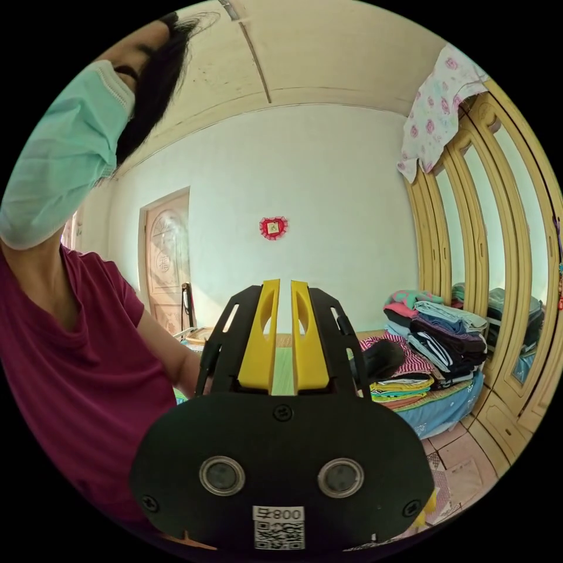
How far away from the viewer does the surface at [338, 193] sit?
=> 201.9 cm
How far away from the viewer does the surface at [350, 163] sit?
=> 193.0 cm
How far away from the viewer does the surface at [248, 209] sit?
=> 225.0 cm
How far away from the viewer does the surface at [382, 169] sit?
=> 186.2 cm
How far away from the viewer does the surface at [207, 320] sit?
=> 266.1 cm
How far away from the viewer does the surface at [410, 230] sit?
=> 191.9 cm
